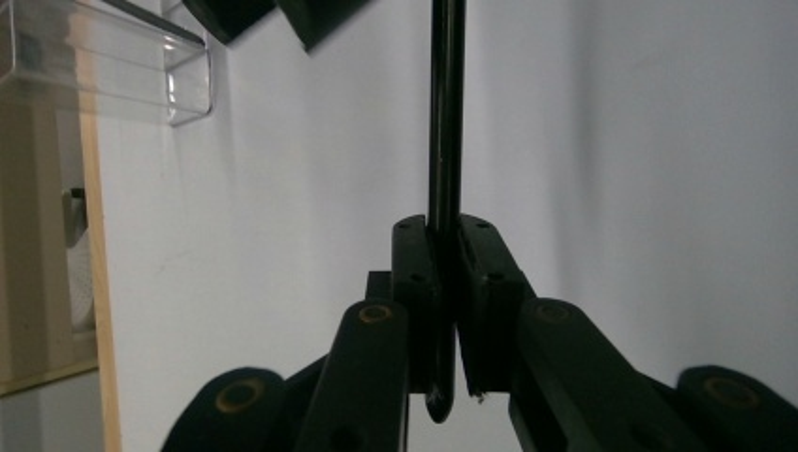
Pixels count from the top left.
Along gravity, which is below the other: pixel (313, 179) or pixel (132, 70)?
pixel (313, 179)
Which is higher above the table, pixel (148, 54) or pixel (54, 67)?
pixel (54, 67)
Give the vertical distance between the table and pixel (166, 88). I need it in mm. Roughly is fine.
31
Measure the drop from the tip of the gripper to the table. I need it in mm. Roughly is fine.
66
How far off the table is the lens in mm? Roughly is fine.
166
